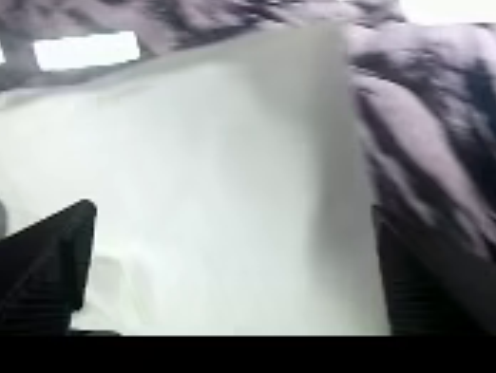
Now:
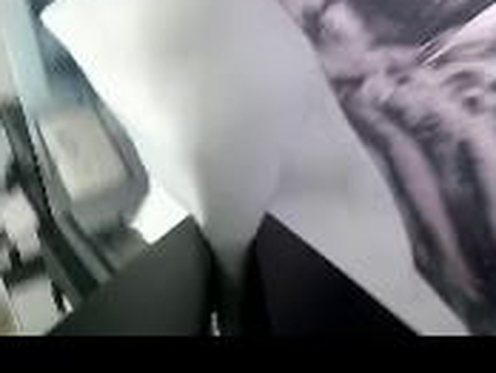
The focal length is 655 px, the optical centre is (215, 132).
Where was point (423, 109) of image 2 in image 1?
[421, 36]
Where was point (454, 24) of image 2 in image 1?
out of view
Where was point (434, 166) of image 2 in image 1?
[445, 102]
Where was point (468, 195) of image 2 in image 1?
out of view
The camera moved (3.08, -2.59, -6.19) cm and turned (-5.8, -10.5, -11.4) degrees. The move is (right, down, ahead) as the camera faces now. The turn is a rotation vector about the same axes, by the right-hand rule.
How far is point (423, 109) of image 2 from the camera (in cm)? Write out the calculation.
Match in image 1: (421, 36)
Lens distortion: small
Corrected for the turn = (421, 36) rotated by (5.8, 10.5, 11.4) degrees = (591, 16)
Parallax in x = 591 - 423 = 168 px
Pixels from centre = 591 - 215 = 376 px
Depth = (focal length * move right - pixels from centre * move ahead) / parallax = (655 * 3.08 - 376 * (-6.19)) / 168 = (2017.4 - (-2327.44)) / 168 = 4344.84 / 168 = 25.9 cm
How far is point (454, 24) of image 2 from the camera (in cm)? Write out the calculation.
Match in image 1: out of view, so can't triangulate
Estimated depth: about 22.9 cm
